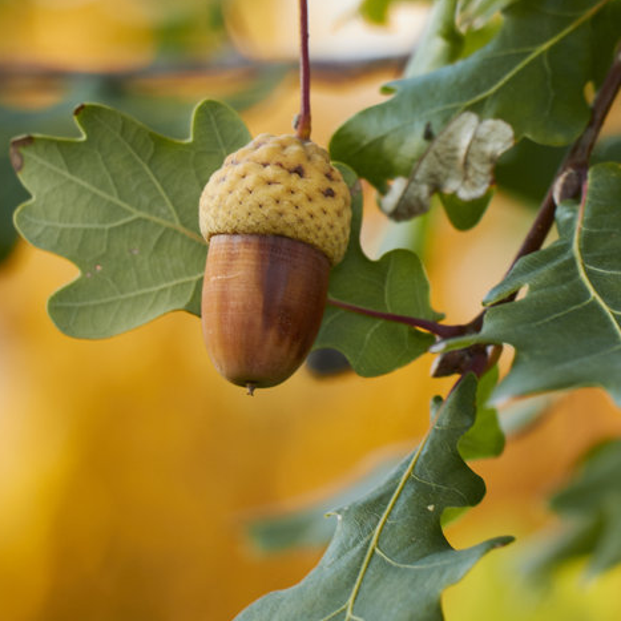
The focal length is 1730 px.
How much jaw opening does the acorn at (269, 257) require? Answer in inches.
0.7 in
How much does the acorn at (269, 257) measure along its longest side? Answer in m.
0.032 m
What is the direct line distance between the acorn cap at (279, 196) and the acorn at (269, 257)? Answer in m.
0.008 m
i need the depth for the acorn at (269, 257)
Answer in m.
0.212 m
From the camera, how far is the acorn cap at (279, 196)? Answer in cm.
21.5 cm
